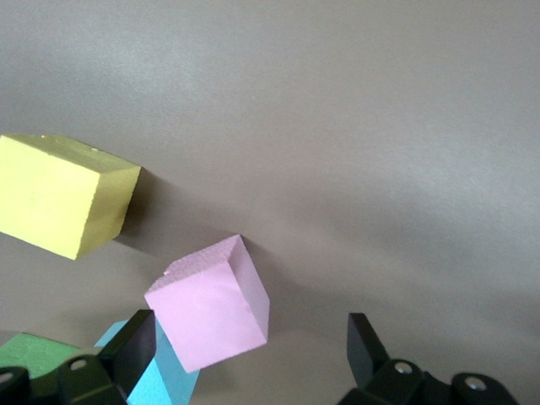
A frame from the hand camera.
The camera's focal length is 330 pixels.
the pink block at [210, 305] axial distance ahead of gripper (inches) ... 1.6
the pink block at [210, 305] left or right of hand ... left
